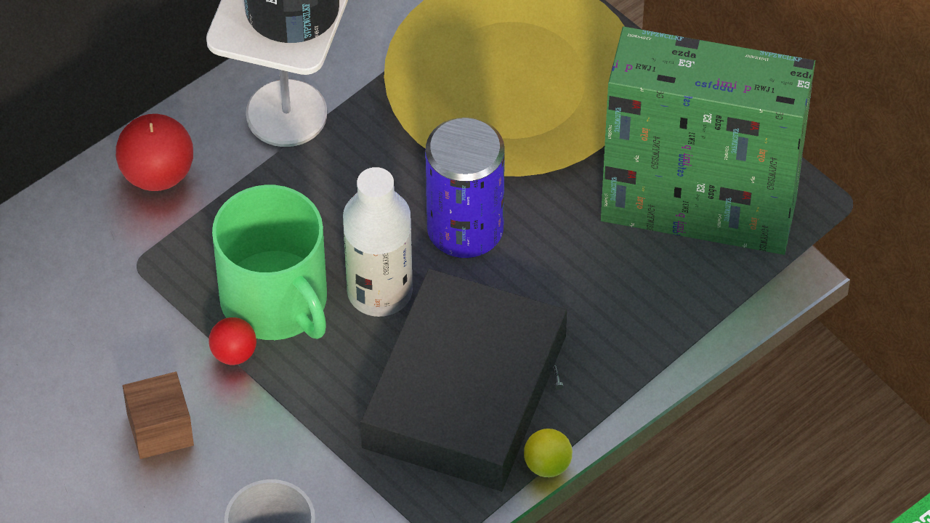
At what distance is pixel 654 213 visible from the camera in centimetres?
291.5

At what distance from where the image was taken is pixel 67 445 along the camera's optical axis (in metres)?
2.820

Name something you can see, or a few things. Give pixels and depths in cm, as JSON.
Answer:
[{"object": "ball", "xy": [232, 341], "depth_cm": 283.2}, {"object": "box", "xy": [705, 139], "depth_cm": 281.3}]

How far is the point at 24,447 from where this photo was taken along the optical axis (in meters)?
2.820

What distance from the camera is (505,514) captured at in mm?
2783

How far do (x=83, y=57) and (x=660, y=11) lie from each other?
2.123ft

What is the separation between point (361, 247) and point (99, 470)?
0.930ft

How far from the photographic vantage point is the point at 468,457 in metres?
2.766

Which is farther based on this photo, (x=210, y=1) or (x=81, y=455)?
(x=210, y=1)

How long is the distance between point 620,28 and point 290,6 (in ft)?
1.189

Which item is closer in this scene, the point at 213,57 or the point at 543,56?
the point at 543,56

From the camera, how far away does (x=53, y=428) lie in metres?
2.830

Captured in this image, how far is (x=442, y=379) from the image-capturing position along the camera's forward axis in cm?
280.3

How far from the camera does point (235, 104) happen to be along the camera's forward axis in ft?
9.902

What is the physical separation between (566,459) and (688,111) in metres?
0.301

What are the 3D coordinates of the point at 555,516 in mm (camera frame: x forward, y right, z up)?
(3477, 92, -260)

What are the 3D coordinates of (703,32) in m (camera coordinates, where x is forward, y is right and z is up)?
(3.460, 0.242, 0.233)
